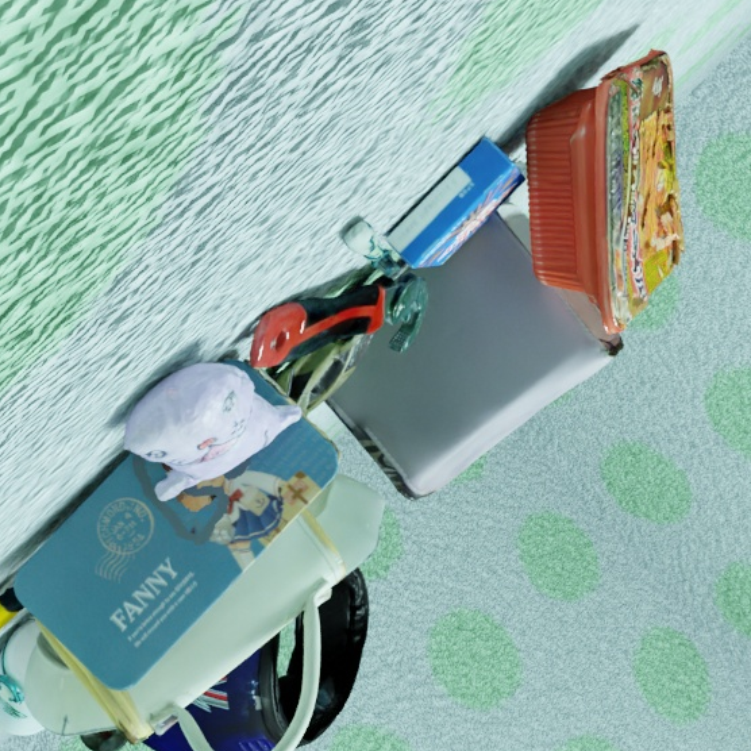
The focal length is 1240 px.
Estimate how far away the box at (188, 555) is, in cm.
65.0
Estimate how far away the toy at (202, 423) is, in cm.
57.3
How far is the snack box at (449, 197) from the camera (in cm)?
79.3
